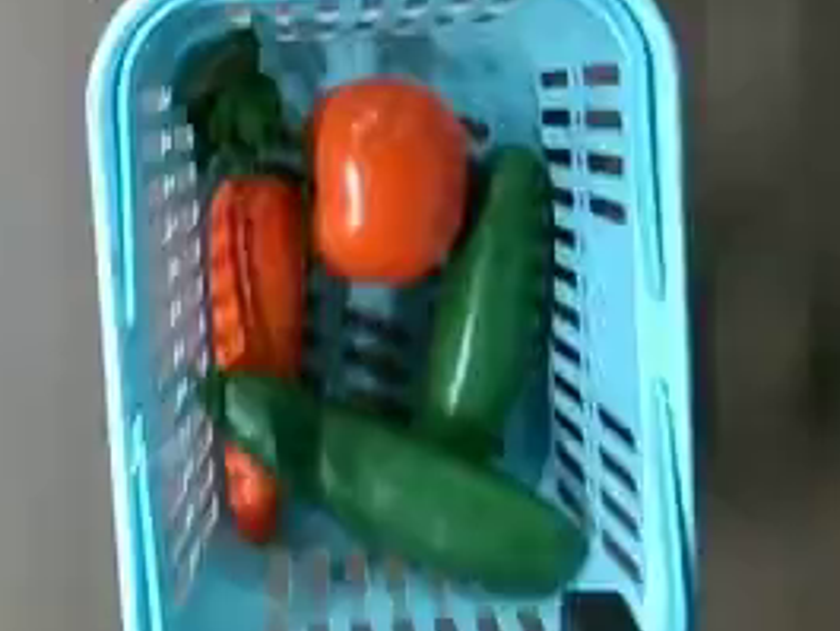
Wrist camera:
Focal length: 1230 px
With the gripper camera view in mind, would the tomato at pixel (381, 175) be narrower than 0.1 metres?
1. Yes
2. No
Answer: 1
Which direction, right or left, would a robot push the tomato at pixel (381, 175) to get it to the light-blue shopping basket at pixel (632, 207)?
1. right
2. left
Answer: 1
